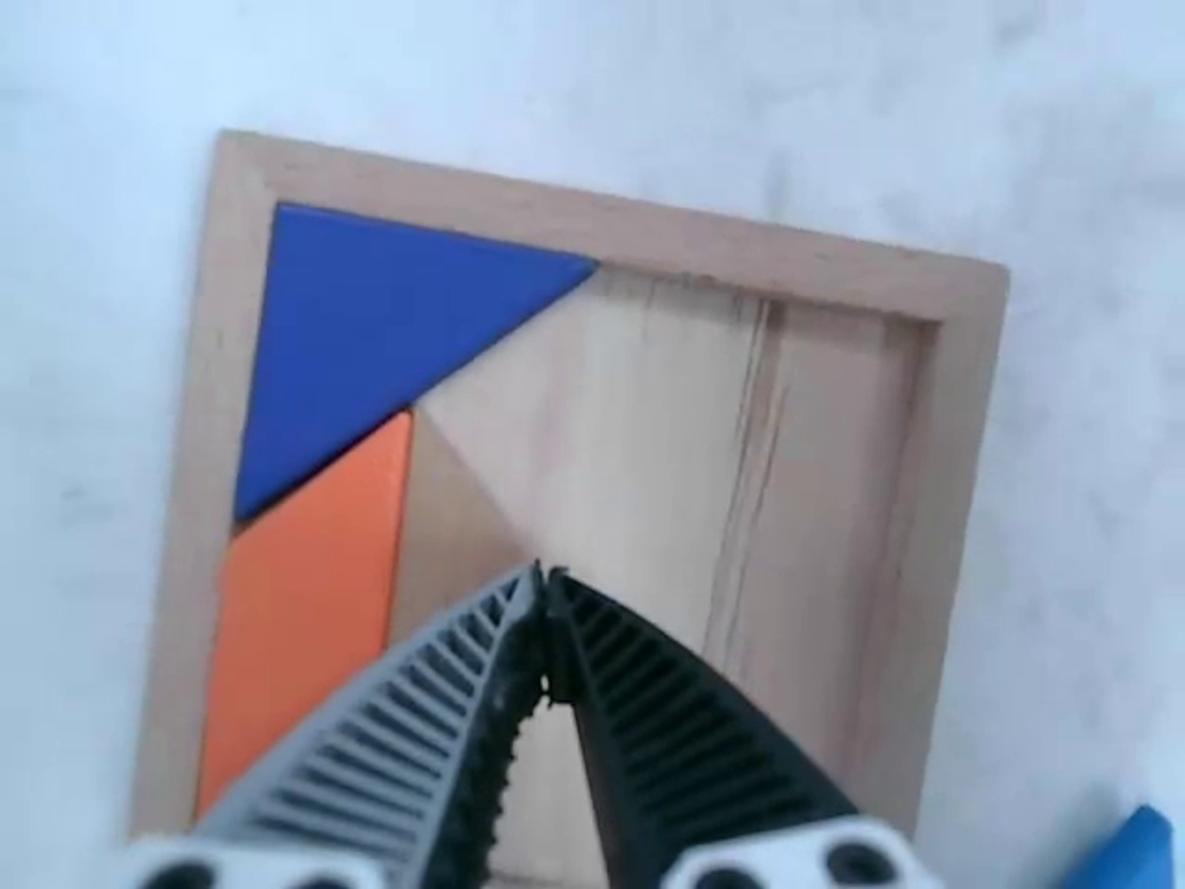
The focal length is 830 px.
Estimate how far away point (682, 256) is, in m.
0.137
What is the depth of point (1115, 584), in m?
0.138
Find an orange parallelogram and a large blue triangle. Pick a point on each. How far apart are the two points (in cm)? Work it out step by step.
Orange parallelogram: pixel (310, 569), depth ≈ 14.1 cm
Large blue triangle: pixel (376, 306), depth ≈ 14.1 cm
Gap in the image plane ≈ 4.6 cm
Depth gap = 14.1 - 14.1 = 0.0 cm
Distance = sqrt(gap in the image plane^2 + depth gap^2) = sqrt(4.6^2 + 0.0^2) = 4.6 cm
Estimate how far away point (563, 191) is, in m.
0.139
